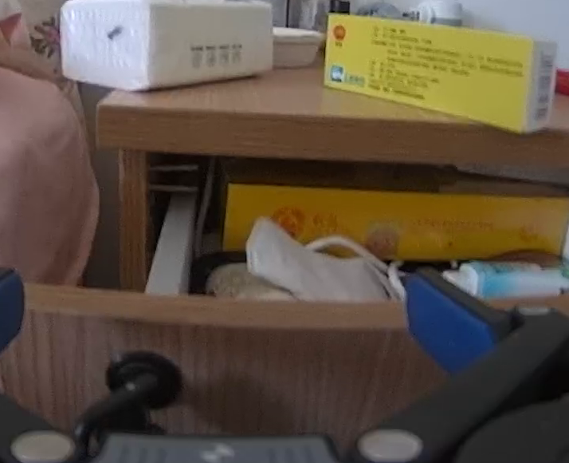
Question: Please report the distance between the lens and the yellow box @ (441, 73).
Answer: Close to 344 millimeters.

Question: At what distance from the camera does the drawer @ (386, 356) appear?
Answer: Close to 183 millimeters.

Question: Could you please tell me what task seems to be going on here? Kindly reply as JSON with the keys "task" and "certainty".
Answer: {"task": "opening or closing a wooden drawer, or handling the items in it", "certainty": "moderate"}

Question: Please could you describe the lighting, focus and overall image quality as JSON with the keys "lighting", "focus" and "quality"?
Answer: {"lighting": "soft indoor light, with shadow towards the back of the drawer", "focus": "somewhat soft, with small print hard to read", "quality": "fairly low resolution, but the main objects are recognisable"}

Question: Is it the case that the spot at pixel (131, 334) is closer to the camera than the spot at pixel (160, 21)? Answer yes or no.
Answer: yes

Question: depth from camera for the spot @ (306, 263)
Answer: About 360 millimeters.

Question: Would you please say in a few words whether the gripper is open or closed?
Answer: Open, with its jaws apart.

